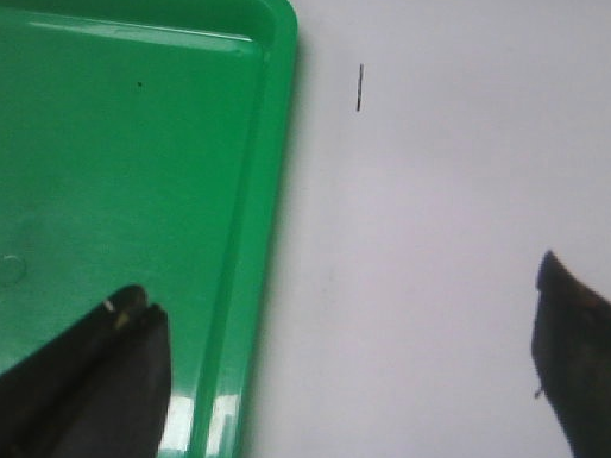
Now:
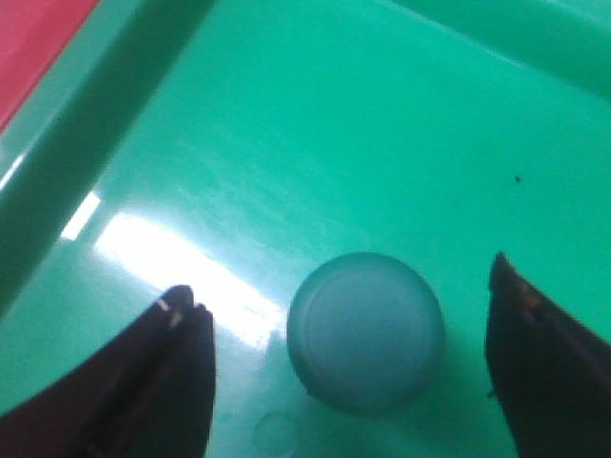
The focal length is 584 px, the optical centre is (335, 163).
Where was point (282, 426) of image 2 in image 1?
[18, 267]
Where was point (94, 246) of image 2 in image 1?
out of view
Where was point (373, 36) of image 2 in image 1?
[32, 29]
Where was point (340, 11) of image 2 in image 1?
[5, 21]
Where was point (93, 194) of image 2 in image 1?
out of view
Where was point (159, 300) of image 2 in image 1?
on the gripper
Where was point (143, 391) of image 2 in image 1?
on the gripper
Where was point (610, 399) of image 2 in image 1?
on the gripper
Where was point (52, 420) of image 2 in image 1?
on the gripper
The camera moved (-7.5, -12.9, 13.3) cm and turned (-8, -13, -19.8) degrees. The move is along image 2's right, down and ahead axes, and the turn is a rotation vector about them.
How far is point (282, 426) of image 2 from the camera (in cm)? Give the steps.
Same point in image 1: (18, 267)
Lens distortion: small
Without the rotation = (18, 267) rotated by (8, 13, 19.8) degrees = (171, 99)
Shift in y = 99 − 426 = -327 px
Pixels from centre = 99 − 163 = -64 px
Depth = (focal length × move down − pixels from centre × move ahead) / shift = (584 × (-12.9) − (-64) × 13.3) / (-327) = (-7533.6 − (-851.2)) / (-327) = -6682.4 / (-327) = 20.4 cm
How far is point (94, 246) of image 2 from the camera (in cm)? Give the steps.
Same point in image 1: out of view, so can't triangulate
Depth ≈ 22.2 cm
